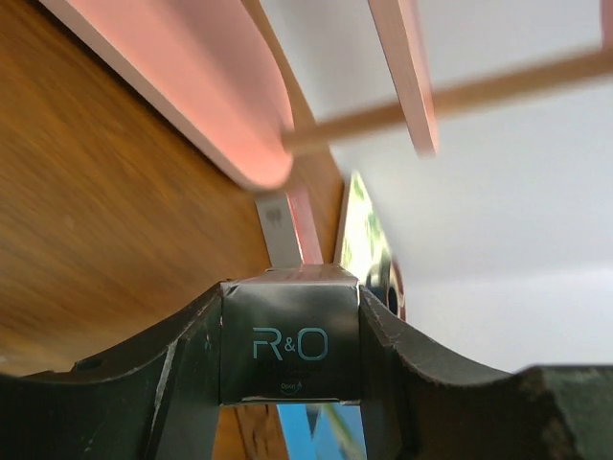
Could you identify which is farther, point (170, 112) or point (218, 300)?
point (170, 112)

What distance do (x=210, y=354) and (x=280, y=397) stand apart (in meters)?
0.039

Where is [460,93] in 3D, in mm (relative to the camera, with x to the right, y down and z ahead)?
(141, -134, 355)

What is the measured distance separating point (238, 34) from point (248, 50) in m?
0.018

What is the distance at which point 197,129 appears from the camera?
0.291 metres

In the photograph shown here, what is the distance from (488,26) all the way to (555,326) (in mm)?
683

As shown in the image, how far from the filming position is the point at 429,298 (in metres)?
1.020

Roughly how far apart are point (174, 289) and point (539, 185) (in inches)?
28.21

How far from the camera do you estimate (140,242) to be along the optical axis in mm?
261

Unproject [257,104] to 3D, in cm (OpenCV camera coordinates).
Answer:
(-5.7, -13.2, 38.3)

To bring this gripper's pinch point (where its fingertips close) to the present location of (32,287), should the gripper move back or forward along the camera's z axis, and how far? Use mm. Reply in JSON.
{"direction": "forward", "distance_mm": 45}

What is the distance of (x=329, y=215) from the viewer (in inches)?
24.38

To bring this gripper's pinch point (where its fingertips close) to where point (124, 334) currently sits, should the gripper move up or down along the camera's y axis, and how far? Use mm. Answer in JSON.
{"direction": "down", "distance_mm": 41}

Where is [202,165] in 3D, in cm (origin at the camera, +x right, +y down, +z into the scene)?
(-9.9, -6.1, 33.5)

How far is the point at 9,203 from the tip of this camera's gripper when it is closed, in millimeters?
157

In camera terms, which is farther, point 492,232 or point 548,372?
point 492,232

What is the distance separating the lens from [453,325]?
0.946m

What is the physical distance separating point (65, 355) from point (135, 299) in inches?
2.16

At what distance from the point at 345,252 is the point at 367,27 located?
34.6 centimetres

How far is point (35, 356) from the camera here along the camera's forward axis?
190 mm

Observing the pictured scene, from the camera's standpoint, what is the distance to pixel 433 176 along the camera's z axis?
2.438 feet

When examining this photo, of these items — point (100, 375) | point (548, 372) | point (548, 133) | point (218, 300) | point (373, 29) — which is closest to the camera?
point (548, 372)

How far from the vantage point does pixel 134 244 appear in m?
0.256

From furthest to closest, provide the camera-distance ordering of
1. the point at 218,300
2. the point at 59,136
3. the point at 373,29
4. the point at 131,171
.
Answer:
the point at 373,29 > the point at 131,171 > the point at 59,136 > the point at 218,300

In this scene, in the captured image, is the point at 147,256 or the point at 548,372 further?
the point at 147,256

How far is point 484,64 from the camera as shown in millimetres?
554

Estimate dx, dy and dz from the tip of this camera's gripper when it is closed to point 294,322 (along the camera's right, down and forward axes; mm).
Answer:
(3, 3, -33)
